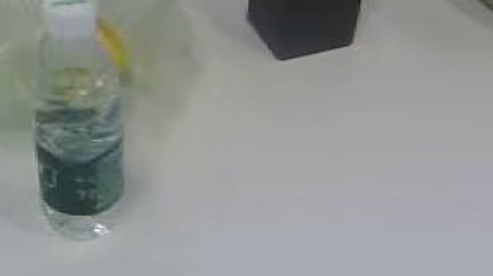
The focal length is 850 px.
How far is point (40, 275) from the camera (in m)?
0.564
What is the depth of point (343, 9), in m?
0.731
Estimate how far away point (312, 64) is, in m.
0.736
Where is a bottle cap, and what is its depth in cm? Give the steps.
Location: (68, 7)
Endpoints: (42, 13), (95, 13)
Size in the image = 95 - 42 = 53 px
True size ~ 3.0 cm
Depth = focal length * true size / size in the image = 850 * 3.0 / 53 = 48.1 cm
